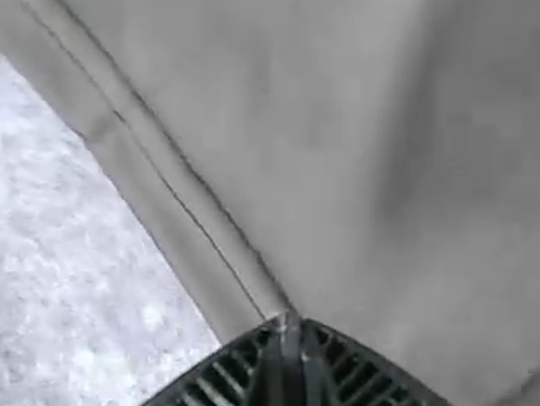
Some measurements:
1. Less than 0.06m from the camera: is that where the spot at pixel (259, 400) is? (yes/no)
No
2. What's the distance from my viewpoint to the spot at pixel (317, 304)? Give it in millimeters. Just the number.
168
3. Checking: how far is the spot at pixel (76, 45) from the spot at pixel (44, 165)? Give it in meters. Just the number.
0.030
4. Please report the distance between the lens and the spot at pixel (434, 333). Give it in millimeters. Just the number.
163
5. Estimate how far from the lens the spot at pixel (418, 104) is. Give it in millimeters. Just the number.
157
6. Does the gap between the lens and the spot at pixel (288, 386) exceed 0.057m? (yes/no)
Yes
